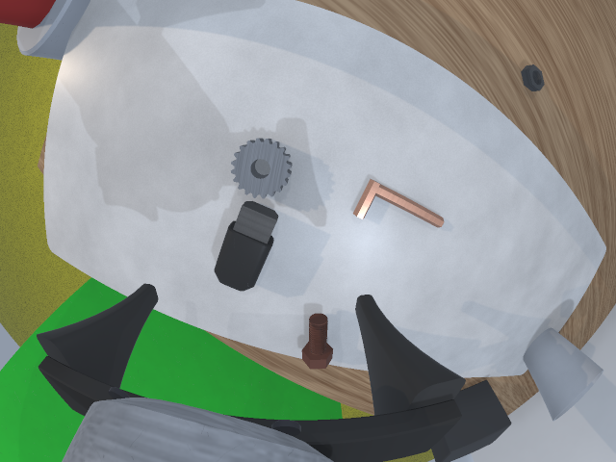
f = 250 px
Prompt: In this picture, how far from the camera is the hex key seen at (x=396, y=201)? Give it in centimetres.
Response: The hex key seen at (x=396, y=201) sits about 12.5 centimetres away.

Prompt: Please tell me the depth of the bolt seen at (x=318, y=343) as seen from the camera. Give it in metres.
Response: The depth is 0.149 metres.

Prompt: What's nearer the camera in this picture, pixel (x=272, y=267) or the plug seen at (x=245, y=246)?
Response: The closer one is the plug seen at (x=245, y=246).

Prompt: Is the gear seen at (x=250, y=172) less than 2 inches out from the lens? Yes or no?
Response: No.

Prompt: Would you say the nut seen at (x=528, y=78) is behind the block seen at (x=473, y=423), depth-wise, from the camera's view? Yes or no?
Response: No.

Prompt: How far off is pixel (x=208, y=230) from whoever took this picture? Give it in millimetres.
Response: The depth is 135 millimetres.

